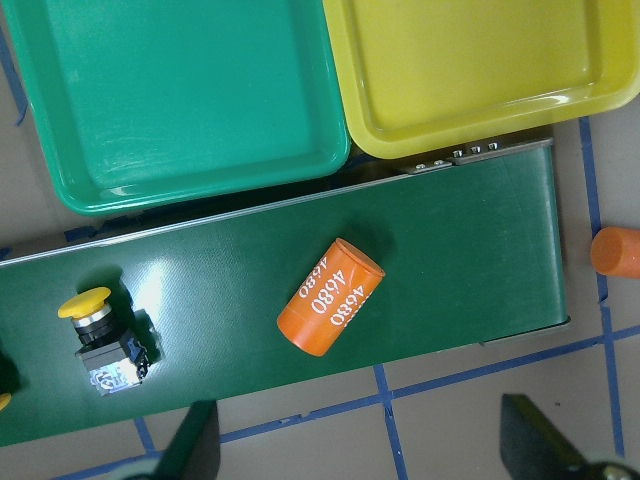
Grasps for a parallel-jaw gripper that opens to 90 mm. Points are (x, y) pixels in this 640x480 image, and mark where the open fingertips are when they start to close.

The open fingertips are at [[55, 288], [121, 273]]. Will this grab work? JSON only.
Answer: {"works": false, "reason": "slips"}

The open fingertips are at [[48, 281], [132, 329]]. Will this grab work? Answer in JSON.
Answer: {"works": false, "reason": "finger_hits_object"}

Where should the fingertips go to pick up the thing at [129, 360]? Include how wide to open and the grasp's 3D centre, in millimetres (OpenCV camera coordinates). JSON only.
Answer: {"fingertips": [[75, 348], [147, 326]], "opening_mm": 60, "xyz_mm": [-166, 77, 367]}

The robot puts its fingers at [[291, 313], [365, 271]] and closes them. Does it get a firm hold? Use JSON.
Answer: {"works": false, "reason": "too_narrow"}

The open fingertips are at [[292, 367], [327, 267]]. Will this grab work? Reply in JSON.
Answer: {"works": false, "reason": "finger_hits_object"}

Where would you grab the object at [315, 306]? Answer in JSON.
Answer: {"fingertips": [[293, 269], [362, 314]]}

